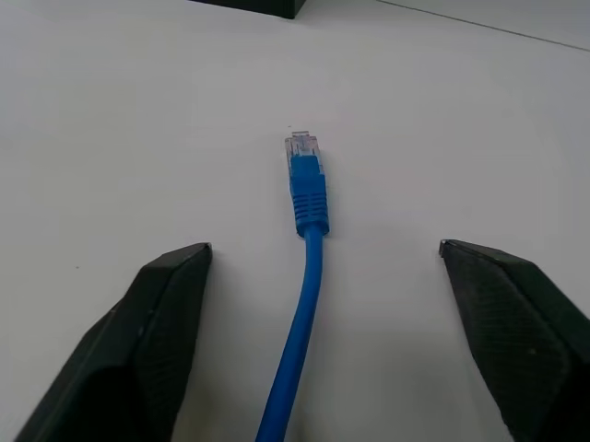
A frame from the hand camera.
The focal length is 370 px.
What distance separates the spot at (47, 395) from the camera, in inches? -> 2.3 in
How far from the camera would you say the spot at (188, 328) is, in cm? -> 7.9 cm
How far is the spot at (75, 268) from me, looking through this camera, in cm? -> 10.4 cm
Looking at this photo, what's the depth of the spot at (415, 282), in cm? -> 10.6 cm
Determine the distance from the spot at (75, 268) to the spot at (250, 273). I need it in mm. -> 50 mm
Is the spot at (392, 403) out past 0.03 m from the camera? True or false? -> true
